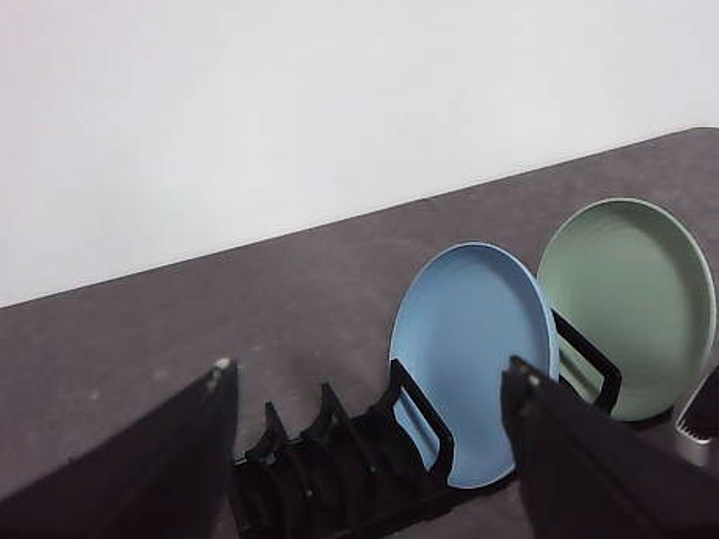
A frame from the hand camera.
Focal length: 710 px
From this vantage point, how far off is point x=146, y=456? [inches] Return JSON. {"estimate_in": 3.7}
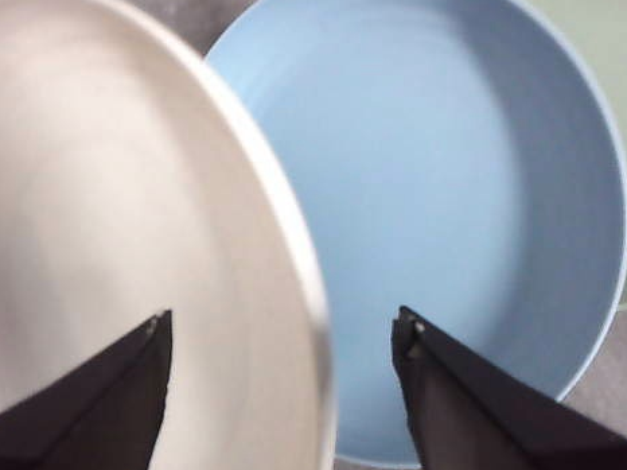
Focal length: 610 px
From this vantage point, how far off is point x=74, y=34? [inches] Return JSON. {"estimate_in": 6.3}
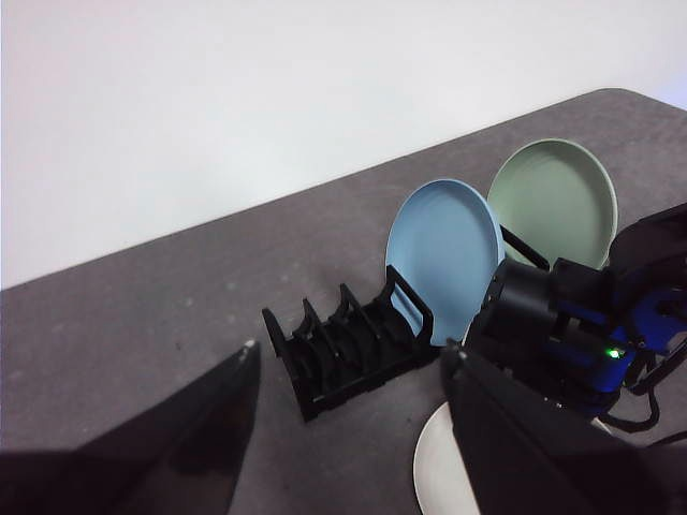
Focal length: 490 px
From this vantage point, how far off is point x=498, y=35? [inches] Return JSON. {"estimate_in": 35.5}
